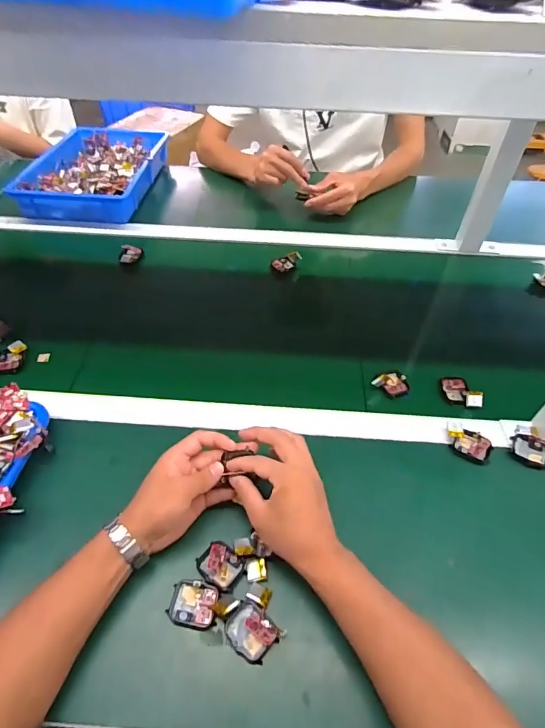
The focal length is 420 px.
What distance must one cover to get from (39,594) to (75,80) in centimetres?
41.3

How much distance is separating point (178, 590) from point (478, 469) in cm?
36.7

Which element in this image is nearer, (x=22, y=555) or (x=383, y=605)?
(x=383, y=605)

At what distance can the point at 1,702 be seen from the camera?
327 mm

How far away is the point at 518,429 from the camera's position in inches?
21.30

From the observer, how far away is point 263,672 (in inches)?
15.01

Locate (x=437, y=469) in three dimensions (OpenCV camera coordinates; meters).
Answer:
(0.205, 0.132, 0.528)

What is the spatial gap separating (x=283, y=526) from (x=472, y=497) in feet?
0.84

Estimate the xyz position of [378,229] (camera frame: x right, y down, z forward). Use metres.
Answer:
(0.265, -0.336, 1.061)

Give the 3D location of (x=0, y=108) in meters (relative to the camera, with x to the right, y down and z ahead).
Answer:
(-0.648, -0.608, 1.010)

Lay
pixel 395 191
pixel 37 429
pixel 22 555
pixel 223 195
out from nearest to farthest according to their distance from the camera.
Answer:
pixel 22 555
pixel 37 429
pixel 223 195
pixel 395 191

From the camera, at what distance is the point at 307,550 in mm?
383

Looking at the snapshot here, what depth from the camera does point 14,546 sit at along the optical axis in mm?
448

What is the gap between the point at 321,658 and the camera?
38.9 centimetres

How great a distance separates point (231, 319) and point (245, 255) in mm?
127

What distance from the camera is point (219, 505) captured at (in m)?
0.47

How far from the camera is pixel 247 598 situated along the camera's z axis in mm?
414

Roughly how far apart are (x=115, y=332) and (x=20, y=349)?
0.18 metres

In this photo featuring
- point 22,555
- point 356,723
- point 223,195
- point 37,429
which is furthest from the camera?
point 223,195

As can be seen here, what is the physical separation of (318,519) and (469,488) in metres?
0.23

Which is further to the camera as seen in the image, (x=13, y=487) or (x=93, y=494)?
(x=93, y=494)

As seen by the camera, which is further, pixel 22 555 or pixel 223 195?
pixel 223 195

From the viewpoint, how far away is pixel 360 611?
35.7 cm
